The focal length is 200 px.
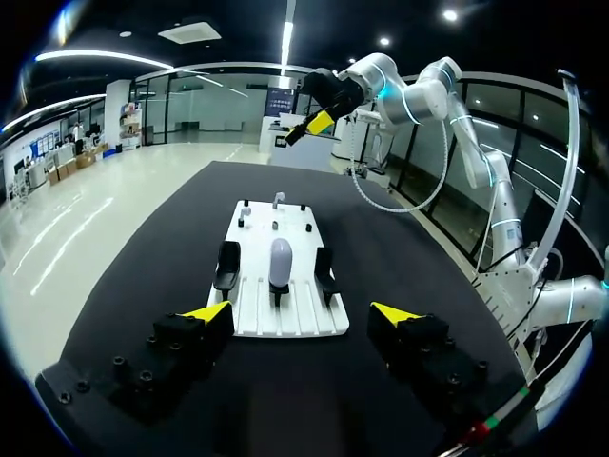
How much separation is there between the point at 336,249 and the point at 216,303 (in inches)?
8.22

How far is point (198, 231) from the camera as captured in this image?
309mm

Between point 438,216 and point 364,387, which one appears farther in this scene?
point 438,216

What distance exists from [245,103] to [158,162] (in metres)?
2.317

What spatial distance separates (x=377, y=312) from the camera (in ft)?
0.303

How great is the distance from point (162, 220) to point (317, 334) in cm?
34.4

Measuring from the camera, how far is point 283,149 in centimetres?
229.6

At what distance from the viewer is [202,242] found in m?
0.288

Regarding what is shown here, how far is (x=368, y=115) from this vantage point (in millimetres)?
2458

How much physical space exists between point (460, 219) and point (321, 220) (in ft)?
8.267

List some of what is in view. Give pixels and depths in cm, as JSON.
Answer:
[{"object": "earbud case", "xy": [278, 262], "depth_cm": 20.5}, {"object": "bare black stand", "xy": [226, 268], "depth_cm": 21.7}]

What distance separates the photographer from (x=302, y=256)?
0.298 m

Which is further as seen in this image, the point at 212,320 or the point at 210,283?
the point at 210,283

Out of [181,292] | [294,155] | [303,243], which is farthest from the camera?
[294,155]

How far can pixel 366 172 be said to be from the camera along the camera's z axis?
2787 mm

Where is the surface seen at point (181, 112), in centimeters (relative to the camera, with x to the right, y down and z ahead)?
(-307.0, -289.1, 352.0)

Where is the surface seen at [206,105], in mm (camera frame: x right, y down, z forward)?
(-2347, -2952, 3565)

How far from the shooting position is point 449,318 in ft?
0.732
